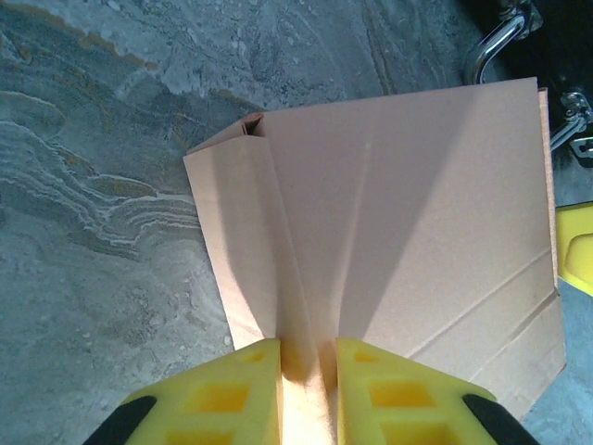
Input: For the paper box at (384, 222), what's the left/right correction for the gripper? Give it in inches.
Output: 0.9 inches right.
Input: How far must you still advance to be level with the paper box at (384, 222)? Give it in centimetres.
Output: 2.4 centimetres.
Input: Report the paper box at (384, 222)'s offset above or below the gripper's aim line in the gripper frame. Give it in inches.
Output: 1.1 inches up.
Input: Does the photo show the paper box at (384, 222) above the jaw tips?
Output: Yes.
